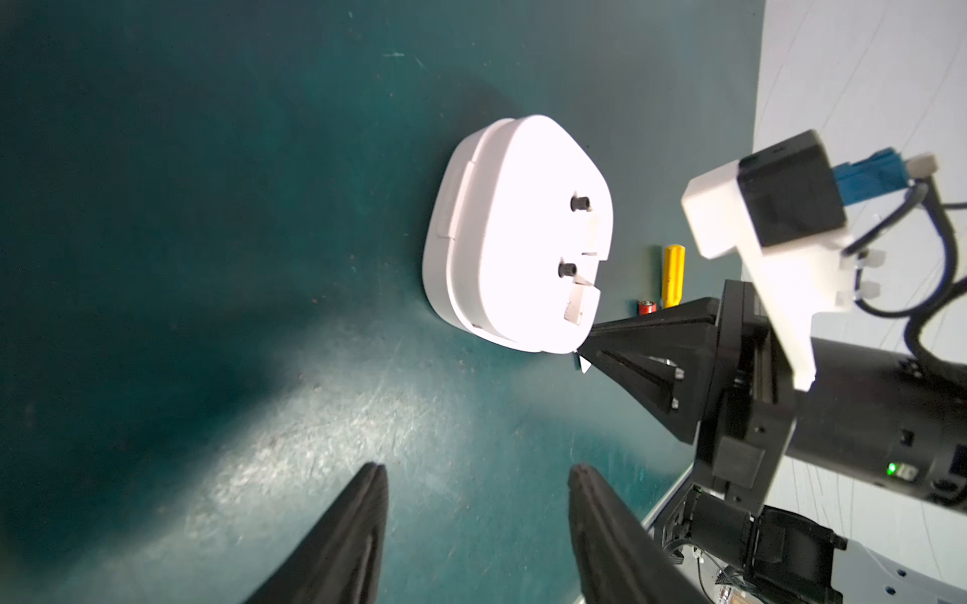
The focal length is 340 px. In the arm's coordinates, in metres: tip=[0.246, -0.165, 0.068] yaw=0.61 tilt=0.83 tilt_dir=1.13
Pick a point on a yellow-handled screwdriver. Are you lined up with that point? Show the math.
Yellow-handled screwdriver: at (673, 280)
Going straight down, the gripper lands at: (382, 417)
Offset right in the picture ≈ 0.298 m
Offset up in the picture ≈ 0.041 m
Picture right, in the arm's axes = (cos(yaw), sin(yaw)) = (cos(0.61), sin(0.61)) = (0.820, 0.573)
Picture up, in the arm's axes = (-sin(yaw), cos(yaw)) = (-0.573, 0.820)
Move = offset right × picture right + offset up × picture up = 0.298 × (0.820, 0.573) + 0.041 × (-0.573, 0.820) = (0.221, 0.204) m
Goal = tip + move = (0.246, -0.165) + (0.221, 0.204) = (0.467, 0.039) m
Length of the move = √(0.221² + 0.204²) = 0.301 m
Lined up (within 0.02 m)? 0.301 ≥ 0.02, so no
